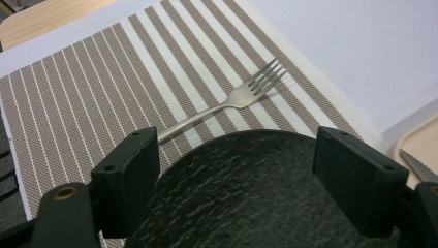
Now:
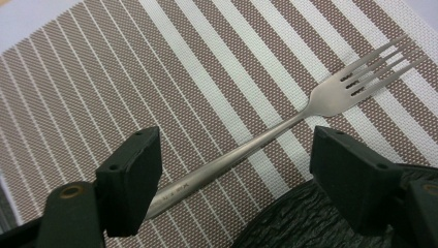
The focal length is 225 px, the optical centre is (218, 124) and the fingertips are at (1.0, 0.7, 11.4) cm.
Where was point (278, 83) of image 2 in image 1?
[209, 87]
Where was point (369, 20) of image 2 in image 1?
[264, 46]
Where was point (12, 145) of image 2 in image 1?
[32, 147]
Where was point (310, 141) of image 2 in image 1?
[226, 124]
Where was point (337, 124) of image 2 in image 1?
[245, 113]
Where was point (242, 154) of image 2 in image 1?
[180, 129]
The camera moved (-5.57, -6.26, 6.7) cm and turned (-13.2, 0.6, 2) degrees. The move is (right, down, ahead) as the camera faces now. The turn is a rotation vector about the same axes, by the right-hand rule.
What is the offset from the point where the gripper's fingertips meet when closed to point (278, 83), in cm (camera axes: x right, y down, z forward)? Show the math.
In image 1: (209, 87)
Lens distortion: small
Without the rotation = (209, 87) rotated by (13.2, -0.6, -2) degrees = (204, 31)
Disparity in x = 204 - 278 = -74 px
Pixels from centre = 204 - 218 = -14 px
Depth = (focal length × move right - pixels from centre × move ahead) / disparity = (225 × (-5.57) - (-14) × 6.7) / (-74) = (-1253.25 - (-93.8)) / (-74) = -1159.45 / (-74) = 15.7 cm
Right of the camera = (x - centre x) × depth / focal length = (278 - 218) × 15.7 / 225 = 4.2 cm
Down from the camera = (y - centre y) × depth / focal length = (83 - 124) × 15.7 / 225 = -2.9 cm
From the fingertips = (right, down, depth) - fingertips = (4.2, -2.9, 15.7) - (1.0, 0.7, 11.4) = (3.2, -3.6, 4.3) cm
Would closing now pinch that exact spot? no
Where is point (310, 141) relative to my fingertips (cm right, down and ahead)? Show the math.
In image 1: (226, 124)
Lens distortion: small
Without the rotation = (226, 124) rotated by (13.2, -0.6, -2) degrees = (223, 71)
Disparity in x = 223 - 310 = -87 px
Pixels from centre = 223 - 218 = 5 px
Depth = (focal length × move right - pixels from centre × move ahead) / disparity = (225 × (-5.57) - 5 × 6.7) / (-87) = (-1253.25 - 33.5) / (-87) = -1286.75 / (-87) = 14.8 cm
Right of the camera = (x - centre x) × depth / focal length = (310 - 218) × 14.8 / 225 = 6.1 cm
Down from the camera = (y - centre y) × depth / focal length = (141 - 124) × 14.8 / 225 = 1.1 cm
From the fingertips = (right, down, depth) - fingertips = (6.1, 1.1, 14.8) - (1.0, 0.7, 11.4) = (5.1, 0.4, 3.4) cm
Would closing now pinch that exact spot? no
